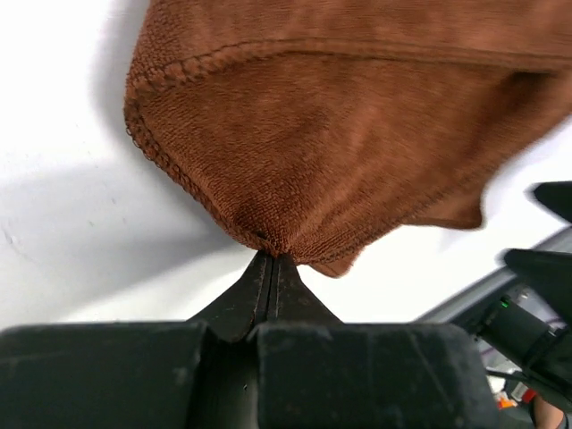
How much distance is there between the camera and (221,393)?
5.2 centimetres

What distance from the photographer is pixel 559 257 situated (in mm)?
189

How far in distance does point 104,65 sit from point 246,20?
45 millimetres

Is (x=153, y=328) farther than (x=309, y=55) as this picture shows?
No

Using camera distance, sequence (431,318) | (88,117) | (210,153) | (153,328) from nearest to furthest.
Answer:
(153,328) → (88,117) → (210,153) → (431,318)

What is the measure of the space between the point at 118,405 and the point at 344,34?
5.55 inches

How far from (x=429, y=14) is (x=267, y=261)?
0.133 metres

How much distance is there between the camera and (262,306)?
0.286ft

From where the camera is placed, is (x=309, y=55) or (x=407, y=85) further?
(x=407, y=85)

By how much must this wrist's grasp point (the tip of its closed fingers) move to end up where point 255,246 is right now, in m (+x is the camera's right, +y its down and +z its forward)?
(-0.008, -0.005, -0.003)

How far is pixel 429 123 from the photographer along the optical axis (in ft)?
0.648

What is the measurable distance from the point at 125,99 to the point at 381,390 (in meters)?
0.102

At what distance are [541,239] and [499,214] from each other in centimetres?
20.0

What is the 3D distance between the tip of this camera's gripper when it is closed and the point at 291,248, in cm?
0.9

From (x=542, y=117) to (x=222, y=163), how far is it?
0.706 ft

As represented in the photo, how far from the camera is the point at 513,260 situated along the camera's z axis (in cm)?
20.4

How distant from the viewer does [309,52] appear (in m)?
0.129

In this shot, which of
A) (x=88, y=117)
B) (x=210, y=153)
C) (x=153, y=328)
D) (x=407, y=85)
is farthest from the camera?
(x=407, y=85)

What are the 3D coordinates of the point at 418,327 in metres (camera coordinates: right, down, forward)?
(0.013, 0.010, 0.033)

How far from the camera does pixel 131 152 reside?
11.6 centimetres

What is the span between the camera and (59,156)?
10.4cm

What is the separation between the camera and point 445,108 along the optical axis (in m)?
0.199

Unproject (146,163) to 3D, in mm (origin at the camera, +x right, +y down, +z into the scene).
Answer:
(-49, -19, 120)

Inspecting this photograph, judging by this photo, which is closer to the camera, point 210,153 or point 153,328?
point 153,328

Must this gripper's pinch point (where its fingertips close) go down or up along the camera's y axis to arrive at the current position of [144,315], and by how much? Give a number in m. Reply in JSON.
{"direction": "down", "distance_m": 0.026}

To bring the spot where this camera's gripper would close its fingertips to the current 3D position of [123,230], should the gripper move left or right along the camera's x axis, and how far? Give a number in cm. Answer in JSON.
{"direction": "left", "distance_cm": 5.4}

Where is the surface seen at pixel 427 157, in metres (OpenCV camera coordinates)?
(0.082, -0.037, 0.206)
